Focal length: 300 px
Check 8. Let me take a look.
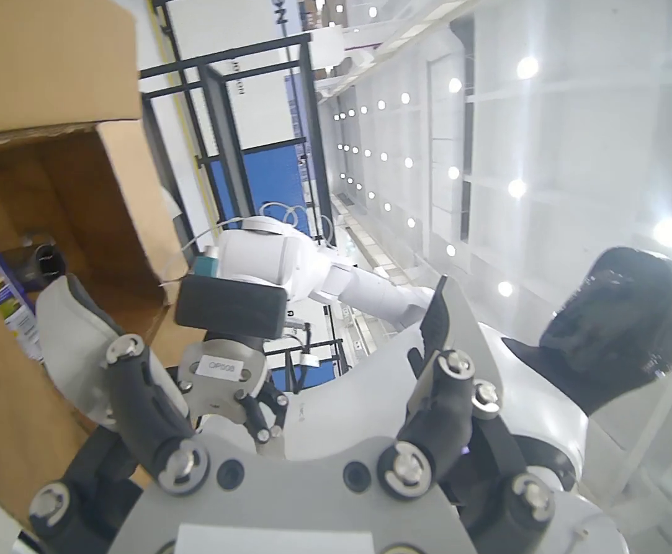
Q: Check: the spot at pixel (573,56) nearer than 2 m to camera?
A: no
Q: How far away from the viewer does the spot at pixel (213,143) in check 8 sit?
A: 2.85 m
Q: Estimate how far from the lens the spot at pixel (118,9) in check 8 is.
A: 0.26 m
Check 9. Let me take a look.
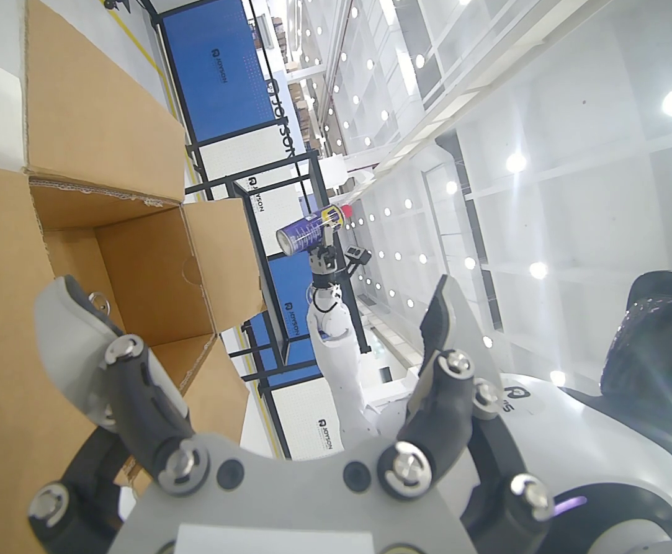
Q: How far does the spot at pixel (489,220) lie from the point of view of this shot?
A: 5.27 m
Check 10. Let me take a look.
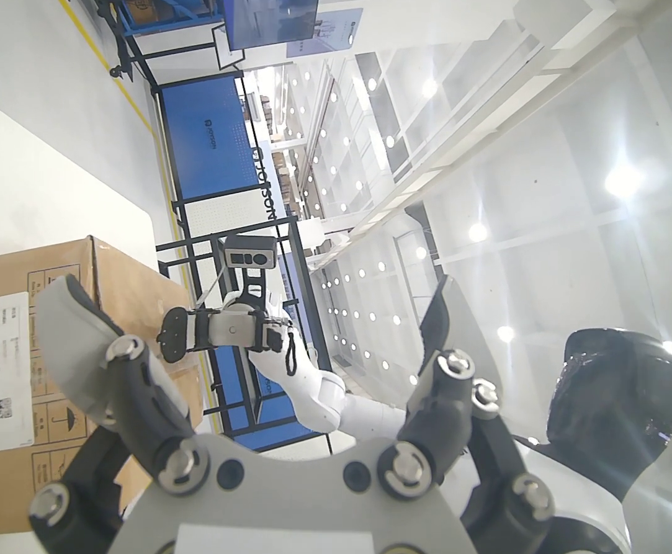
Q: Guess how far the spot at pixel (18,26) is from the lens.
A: 1.07 m
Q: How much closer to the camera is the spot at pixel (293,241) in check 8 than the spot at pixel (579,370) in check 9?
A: 4.28 m
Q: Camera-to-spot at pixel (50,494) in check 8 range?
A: 0.06 m
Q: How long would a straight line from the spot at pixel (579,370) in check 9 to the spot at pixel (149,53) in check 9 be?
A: 6.63 m
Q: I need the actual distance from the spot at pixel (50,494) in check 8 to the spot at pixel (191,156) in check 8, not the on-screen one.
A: 3.32 m
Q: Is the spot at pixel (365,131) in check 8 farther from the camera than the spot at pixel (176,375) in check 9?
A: yes
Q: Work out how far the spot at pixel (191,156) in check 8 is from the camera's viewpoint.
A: 2.79 m
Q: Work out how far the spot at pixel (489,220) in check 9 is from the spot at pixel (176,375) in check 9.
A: 5.75 m
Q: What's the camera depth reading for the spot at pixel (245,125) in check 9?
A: 2.95 m
